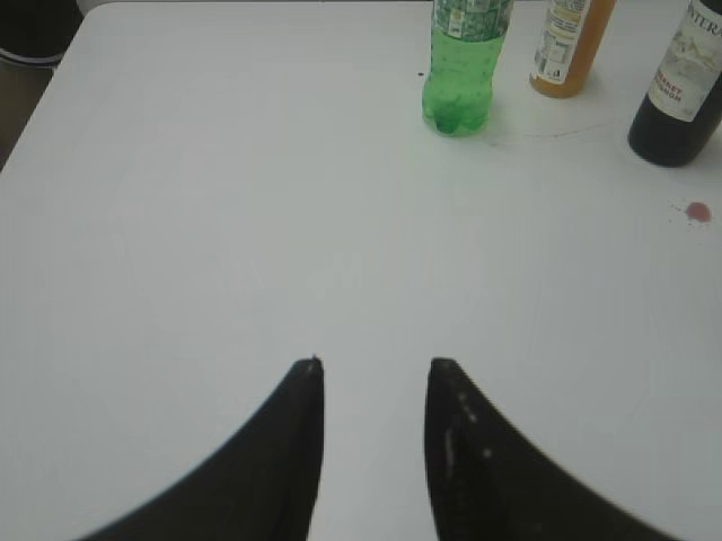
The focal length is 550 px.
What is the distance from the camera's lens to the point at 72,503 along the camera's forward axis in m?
0.270

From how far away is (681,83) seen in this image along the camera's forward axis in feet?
1.295

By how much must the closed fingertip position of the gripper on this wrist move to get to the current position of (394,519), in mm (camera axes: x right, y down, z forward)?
(12, 97, 153)

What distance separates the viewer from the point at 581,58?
0.465m

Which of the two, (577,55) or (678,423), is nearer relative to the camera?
(678,423)

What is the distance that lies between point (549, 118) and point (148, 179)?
0.335 metres

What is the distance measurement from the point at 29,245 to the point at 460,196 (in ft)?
0.979

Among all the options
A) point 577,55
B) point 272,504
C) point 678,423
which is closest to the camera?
point 272,504

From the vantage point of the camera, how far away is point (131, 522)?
6.3 cm

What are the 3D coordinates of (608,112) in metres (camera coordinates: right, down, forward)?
(0.216, -0.127, 0.495)

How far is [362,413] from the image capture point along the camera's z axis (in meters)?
0.305

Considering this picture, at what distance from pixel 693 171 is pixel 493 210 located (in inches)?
6.97

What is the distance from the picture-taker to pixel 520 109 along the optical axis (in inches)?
19.25

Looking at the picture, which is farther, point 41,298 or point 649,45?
point 649,45

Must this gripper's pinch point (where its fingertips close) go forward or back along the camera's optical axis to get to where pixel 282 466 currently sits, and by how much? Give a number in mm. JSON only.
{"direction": "back", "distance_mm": 42}

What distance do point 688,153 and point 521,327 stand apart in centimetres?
21.8

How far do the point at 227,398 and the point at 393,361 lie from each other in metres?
0.096

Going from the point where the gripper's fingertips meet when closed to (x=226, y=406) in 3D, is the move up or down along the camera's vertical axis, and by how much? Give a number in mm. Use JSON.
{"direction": "down", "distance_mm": 51}

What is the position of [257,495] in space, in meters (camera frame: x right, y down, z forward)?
(-0.013, 0.030, 0.070)

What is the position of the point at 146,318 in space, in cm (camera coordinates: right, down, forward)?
(-13.2, 3.8, 33.6)

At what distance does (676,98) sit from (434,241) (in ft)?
0.673

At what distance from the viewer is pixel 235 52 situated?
52.0cm

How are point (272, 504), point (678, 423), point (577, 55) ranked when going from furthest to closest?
point (577, 55) > point (678, 423) > point (272, 504)

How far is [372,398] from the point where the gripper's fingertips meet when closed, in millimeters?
197

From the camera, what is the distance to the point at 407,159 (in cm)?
43.9

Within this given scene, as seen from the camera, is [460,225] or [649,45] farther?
[649,45]

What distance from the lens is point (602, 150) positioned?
18.13 inches
